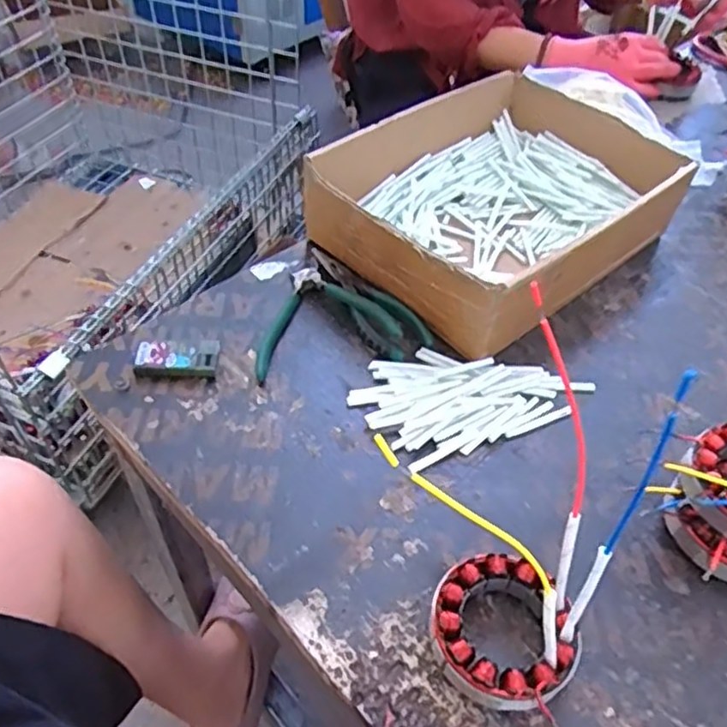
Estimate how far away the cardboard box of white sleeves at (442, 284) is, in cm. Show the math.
Edge pixels: (303, 213), (693, 165)
Actual size ~ 40.0 cm
Size in the image = sqrt((693 - 303)**2 + (213 - 165)**2) = 393 px
Focal length ~ 660 px
Distance = focal length * actual size / size in the image = 660 * 40.0 / 393 = 67.2 cm
